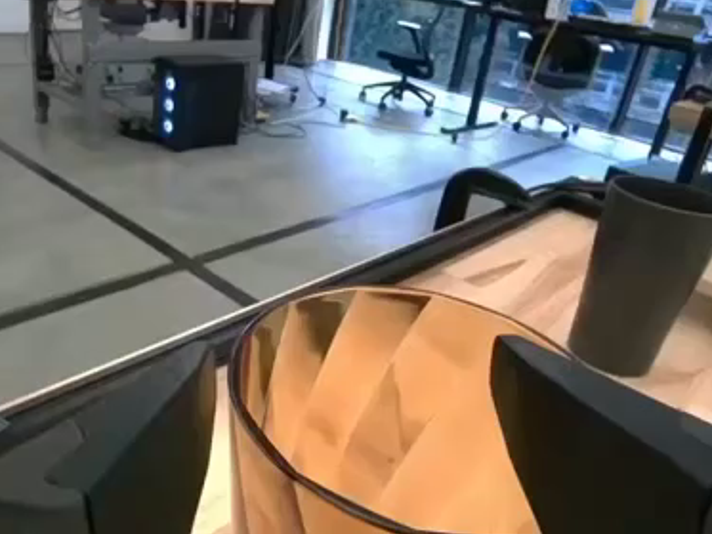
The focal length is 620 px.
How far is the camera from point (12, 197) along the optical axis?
2594 mm

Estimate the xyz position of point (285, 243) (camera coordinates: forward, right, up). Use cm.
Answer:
(262.5, -30.8, 10.3)

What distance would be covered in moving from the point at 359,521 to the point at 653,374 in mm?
436

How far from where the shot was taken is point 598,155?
4824 millimetres

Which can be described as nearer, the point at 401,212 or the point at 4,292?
the point at 4,292

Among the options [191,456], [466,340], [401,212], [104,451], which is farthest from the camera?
[401,212]

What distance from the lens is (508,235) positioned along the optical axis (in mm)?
689

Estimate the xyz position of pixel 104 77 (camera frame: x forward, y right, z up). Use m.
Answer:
(3.279, -1.398, 1.053)

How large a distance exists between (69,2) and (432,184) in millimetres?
2339

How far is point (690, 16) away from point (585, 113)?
4.004 feet

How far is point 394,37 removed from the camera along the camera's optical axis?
561.4 cm

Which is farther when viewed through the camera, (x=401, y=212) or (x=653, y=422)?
(x=401, y=212)

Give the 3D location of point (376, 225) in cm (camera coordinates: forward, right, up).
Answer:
(294.6, 8.9, 19.5)

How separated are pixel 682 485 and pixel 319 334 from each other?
0.111 m

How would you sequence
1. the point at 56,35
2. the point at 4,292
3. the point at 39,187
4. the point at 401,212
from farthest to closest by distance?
the point at 56,35, the point at 401,212, the point at 39,187, the point at 4,292

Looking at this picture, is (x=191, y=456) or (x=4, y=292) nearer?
(x=191, y=456)

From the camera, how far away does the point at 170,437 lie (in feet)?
0.256

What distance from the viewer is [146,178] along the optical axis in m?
3.059

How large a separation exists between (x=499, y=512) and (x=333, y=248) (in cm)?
250.0

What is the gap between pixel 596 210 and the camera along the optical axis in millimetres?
790

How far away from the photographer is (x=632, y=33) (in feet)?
12.599

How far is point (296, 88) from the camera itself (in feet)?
16.195

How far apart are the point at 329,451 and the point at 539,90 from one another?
538.1cm
